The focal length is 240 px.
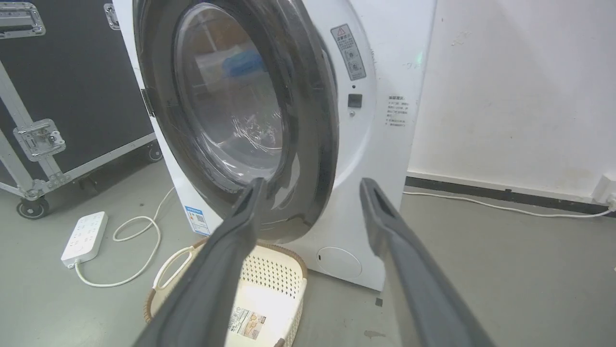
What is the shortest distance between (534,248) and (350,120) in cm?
74.1

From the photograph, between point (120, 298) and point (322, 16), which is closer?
point (322, 16)

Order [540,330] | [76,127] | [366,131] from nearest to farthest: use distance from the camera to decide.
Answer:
[366,131]
[540,330]
[76,127]

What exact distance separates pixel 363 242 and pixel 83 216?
112.3cm

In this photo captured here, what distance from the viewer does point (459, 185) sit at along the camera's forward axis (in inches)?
35.36

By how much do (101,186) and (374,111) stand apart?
1.366 metres

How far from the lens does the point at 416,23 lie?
0.969 feet

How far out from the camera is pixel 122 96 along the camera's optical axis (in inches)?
41.61

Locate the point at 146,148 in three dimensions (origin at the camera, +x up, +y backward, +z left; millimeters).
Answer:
(126, -1281, 876)

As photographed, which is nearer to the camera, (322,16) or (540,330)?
(322,16)

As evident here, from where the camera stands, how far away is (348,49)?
356mm

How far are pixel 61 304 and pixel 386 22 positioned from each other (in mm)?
1002

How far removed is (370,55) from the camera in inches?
13.40

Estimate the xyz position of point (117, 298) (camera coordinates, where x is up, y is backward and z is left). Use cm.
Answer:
(-34.4, -61.6, 51.0)

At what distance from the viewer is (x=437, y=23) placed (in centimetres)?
69.2

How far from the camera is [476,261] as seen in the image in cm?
65.9

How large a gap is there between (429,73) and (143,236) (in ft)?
3.693

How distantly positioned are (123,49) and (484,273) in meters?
1.586

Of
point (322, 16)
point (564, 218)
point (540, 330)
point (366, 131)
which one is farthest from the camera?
point (564, 218)

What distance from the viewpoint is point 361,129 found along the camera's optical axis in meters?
0.405

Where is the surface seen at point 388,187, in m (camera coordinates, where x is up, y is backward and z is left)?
(-0.028, -0.420, -0.147)

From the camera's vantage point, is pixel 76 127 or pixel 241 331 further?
pixel 76 127

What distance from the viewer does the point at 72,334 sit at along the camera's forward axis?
53.5 cm
